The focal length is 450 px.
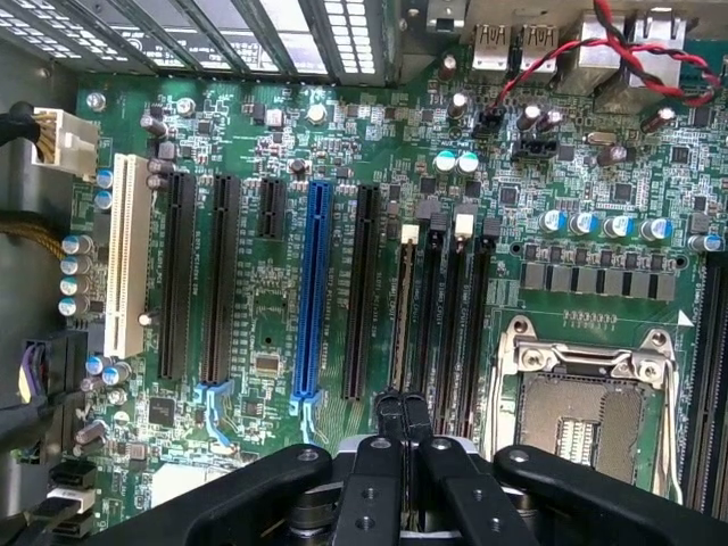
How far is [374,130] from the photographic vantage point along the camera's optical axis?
18.8cm

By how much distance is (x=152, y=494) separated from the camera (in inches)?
7.64

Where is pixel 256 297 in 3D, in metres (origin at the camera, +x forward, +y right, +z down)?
(0.196, -0.047, 0.009)

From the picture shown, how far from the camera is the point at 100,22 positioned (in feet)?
0.499

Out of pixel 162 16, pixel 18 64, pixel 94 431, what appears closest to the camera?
pixel 162 16

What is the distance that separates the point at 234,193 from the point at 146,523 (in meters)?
0.139

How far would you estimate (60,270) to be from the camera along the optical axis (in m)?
0.202

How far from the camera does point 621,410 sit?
0.182m

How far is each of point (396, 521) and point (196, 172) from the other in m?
0.168

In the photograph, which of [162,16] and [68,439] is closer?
[162,16]

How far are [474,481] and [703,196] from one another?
0.163m

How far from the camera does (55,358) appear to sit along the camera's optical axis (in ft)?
0.606

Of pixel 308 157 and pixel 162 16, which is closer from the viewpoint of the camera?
pixel 162 16

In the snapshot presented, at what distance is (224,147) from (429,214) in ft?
0.306

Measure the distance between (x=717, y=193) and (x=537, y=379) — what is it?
104 mm

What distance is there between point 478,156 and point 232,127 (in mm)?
106

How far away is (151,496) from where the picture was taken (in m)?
0.205

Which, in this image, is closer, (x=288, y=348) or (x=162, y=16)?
(x=162, y=16)

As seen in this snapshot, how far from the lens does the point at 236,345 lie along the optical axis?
0.198m

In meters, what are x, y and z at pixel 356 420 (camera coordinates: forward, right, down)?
(0.194, -0.003, 0.062)

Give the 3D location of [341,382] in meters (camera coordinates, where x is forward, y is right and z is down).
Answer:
(0.194, -0.009, 0.045)

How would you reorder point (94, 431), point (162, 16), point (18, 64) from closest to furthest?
1. point (162, 16)
2. point (18, 64)
3. point (94, 431)

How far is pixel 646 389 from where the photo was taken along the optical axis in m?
0.179
